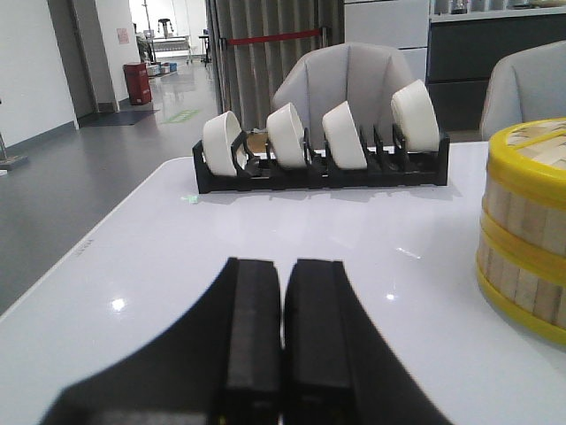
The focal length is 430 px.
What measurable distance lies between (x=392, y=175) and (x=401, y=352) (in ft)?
1.218

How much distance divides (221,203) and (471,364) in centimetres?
43.7

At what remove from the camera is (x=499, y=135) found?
42.3 cm

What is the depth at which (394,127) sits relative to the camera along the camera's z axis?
726 millimetres

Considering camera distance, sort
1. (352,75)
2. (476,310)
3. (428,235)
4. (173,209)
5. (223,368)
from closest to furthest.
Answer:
(223,368) → (476,310) → (428,235) → (173,209) → (352,75)

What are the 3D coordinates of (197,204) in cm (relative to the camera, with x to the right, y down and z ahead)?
(-13.6, 1.8, 68.5)

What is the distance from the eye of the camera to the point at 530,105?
3.301ft

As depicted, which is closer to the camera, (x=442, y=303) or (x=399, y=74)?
(x=442, y=303)

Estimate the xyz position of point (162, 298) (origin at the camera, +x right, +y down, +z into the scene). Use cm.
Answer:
(-12.5, 10.9, 44.8)

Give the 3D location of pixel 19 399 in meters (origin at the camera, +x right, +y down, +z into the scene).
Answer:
(-0.203, 0.159, 0.335)

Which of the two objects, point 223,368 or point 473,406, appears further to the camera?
point 473,406

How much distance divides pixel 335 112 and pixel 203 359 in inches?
25.69

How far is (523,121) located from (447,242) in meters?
0.641

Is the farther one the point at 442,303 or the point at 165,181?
the point at 165,181

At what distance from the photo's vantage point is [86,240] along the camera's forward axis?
0.590m

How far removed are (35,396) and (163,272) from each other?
0.183m

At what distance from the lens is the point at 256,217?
0.624 m

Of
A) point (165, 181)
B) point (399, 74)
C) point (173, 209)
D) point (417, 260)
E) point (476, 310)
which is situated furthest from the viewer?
point (399, 74)

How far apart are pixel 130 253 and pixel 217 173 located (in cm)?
22.1

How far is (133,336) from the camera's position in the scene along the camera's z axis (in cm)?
39.7

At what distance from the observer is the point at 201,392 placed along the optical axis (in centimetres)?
6.6

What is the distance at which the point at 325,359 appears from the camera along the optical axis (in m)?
0.079

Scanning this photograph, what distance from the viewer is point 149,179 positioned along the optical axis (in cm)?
81.8
